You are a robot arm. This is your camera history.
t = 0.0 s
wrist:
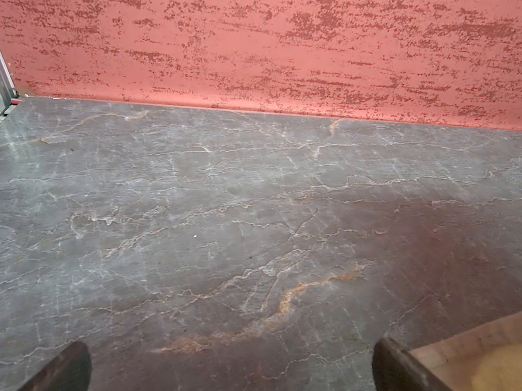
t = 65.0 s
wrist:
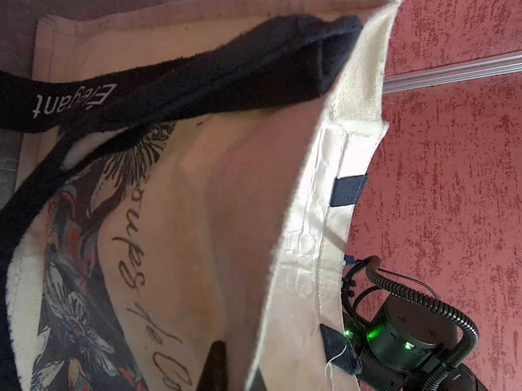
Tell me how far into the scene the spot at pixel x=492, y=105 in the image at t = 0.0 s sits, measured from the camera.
About 51.5 centimeters.
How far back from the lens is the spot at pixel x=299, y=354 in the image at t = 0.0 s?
About 19.7 centimeters.
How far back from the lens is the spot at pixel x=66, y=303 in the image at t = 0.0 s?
About 18.6 centimeters.
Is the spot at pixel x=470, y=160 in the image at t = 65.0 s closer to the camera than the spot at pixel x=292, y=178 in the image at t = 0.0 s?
Nope.
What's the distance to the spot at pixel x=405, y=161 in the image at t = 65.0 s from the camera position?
About 85.1 centimeters.
